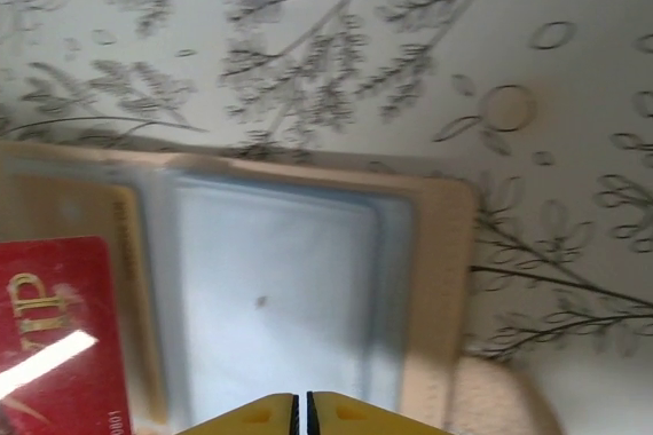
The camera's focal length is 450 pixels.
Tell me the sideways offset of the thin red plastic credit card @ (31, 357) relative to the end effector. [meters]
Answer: left by 0.072 meters
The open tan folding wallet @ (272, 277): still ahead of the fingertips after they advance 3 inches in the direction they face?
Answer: no
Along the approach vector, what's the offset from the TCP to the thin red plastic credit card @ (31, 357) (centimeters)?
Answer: roughly 2.5 centimeters
